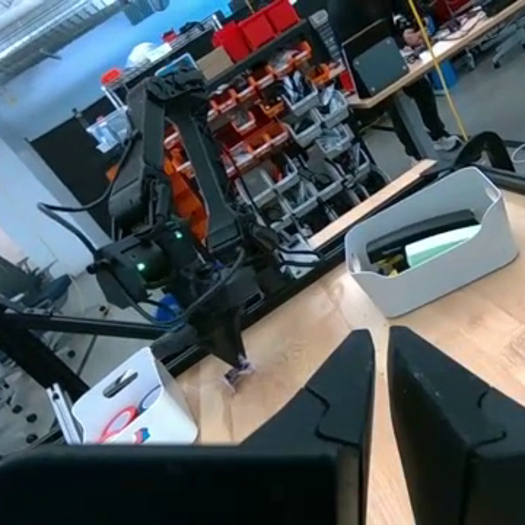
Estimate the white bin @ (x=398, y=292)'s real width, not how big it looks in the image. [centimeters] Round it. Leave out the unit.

18

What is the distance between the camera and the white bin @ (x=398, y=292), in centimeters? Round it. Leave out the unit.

56

